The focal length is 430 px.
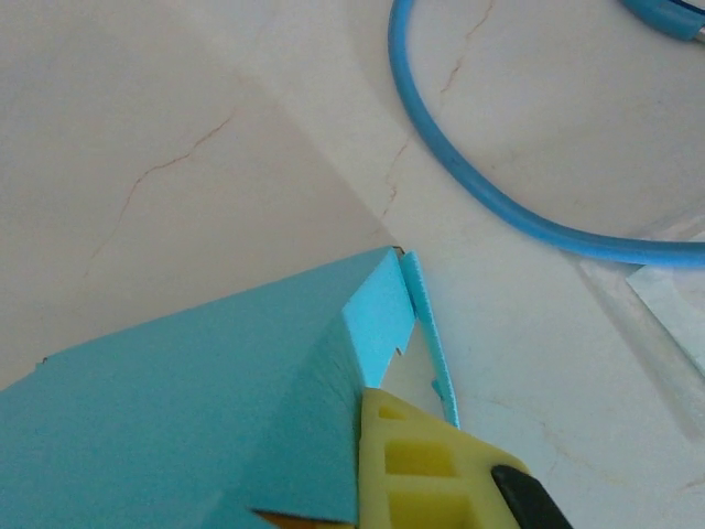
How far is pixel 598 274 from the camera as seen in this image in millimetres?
160

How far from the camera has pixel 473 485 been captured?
6.0 centimetres

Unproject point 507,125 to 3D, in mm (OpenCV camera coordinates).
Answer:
(66, -59, 183)

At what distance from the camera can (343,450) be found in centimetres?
6.9

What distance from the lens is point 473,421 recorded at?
16.7 centimetres

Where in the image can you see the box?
(187, 397)

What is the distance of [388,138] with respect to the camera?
20.1cm

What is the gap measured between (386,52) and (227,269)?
133 millimetres

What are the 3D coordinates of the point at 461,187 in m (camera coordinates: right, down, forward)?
(0.047, -0.033, 0.185)

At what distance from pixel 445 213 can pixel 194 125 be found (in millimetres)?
155

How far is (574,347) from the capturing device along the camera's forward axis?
159 millimetres

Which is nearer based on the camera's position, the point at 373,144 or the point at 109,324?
the point at 373,144

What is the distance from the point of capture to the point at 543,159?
17.5cm

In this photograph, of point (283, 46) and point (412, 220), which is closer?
point (412, 220)

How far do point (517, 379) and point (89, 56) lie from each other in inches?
12.99

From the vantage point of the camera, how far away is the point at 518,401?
0.163 meters

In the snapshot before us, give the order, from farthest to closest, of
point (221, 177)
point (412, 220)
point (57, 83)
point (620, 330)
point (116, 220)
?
point (57, 83)
point (116, 220)
point (221, 177)
point (412, 220)
point (620, 330)

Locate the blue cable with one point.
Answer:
(399,66)

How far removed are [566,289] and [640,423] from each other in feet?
0.169
